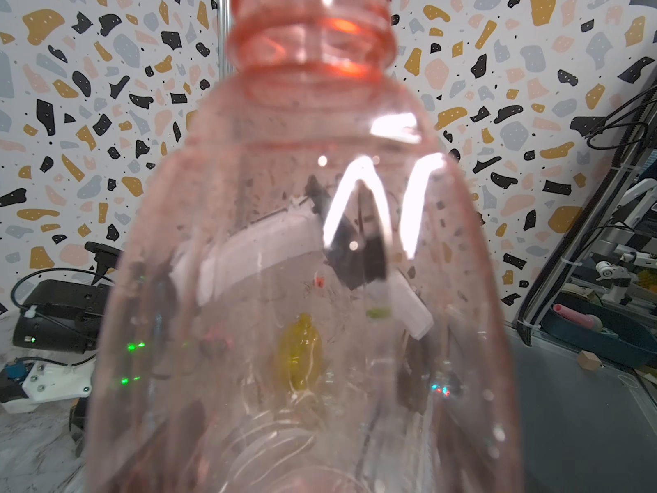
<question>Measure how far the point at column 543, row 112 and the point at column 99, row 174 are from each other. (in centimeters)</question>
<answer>101.1 centimeters.</answer>
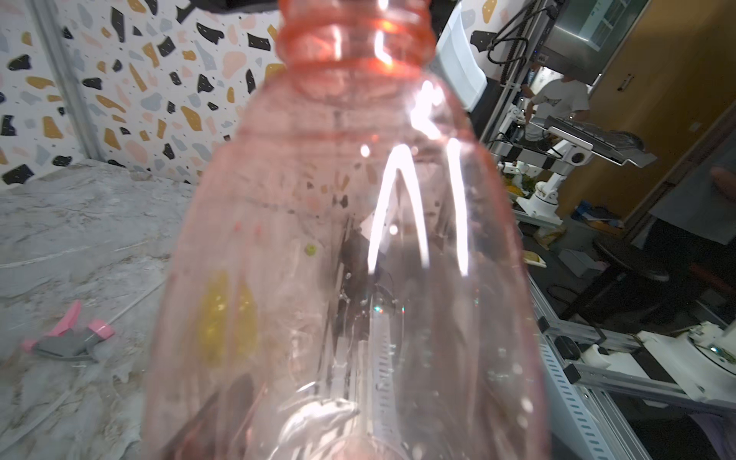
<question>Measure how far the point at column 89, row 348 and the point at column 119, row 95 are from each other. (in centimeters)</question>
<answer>62.0 centimeters.</answer>
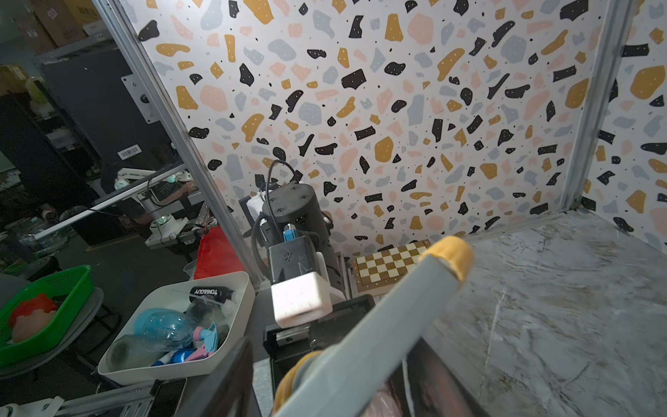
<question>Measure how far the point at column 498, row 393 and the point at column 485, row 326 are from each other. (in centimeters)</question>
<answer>12.3 centimeters.</answer>
